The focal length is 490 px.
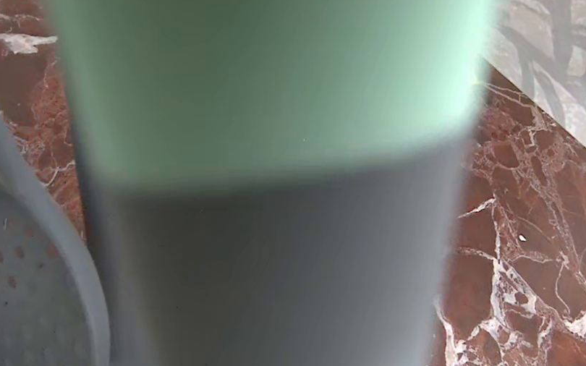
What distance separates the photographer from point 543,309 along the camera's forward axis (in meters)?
0.440

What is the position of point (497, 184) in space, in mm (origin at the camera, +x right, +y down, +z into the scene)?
(220, 2, 512)

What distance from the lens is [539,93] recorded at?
0.664 meters

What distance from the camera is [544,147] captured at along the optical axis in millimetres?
571

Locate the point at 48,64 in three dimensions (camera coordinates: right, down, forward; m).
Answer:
(-0.199, -0.089, 0.422)

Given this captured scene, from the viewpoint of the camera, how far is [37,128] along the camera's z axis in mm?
387

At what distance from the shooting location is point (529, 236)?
1.587ft

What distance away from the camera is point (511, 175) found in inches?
20.68

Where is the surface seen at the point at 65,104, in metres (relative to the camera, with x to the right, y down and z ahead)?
(-0.180, -0.057, 0.406)

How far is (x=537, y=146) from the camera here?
0.567 meters

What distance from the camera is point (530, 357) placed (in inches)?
16.01

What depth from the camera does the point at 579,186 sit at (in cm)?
55.1
